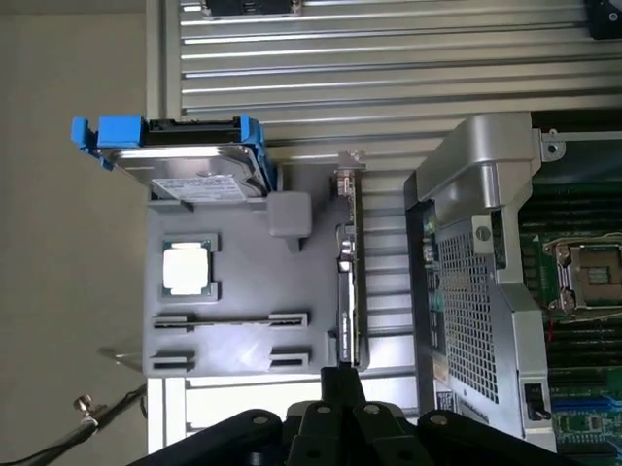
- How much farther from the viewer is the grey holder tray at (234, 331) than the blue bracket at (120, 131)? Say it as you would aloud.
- Thirteen centimetres
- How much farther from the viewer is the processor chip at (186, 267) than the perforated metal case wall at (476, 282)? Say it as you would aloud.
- Ten centimetres
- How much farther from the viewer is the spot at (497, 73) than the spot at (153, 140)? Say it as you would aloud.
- Eighteen centimetres
